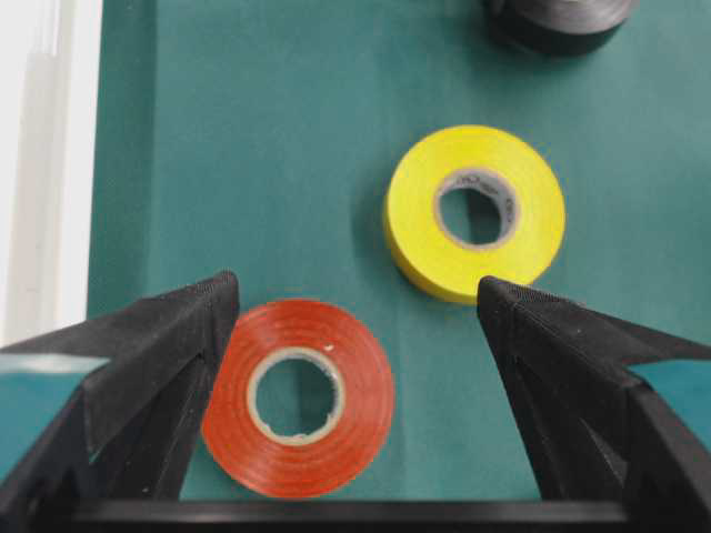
### Distance from camera: which is greater, pixel 570,404 or pixel 109,121?
I think pixel 109,121.

### Pixel 69,358 vs pixel 418,233: is the first one nearer the camera? Write 1 for yes and 0 for no.
1

### In this picture, how far from the camera is pixel 464,382? Report lengths in cm.
About 29.2 centimetres from the camera.

### what depth is pixel 59,429 at
Report lengths in cm.
9.0 centimetres or so.

### what is distance of pixel 287,392 to the camera
Report lengths in cm.
Approximately 28.2 centimetres.

### What distance is there between pixel 418,233 and pixel 69,358? Report lengths in cm.
About 19.6 centimetres apart.

